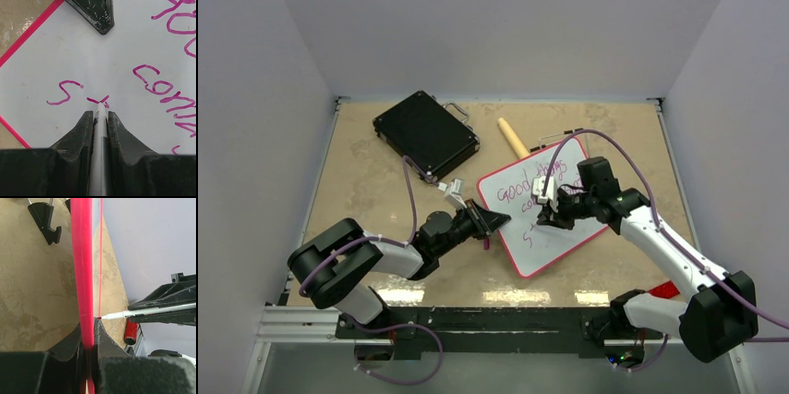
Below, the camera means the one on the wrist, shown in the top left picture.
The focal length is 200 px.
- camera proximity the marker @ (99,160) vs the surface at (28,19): The marker @ (99,160)
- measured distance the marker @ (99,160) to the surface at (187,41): 11.3 centimetres
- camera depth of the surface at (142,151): 8.1 centimetres
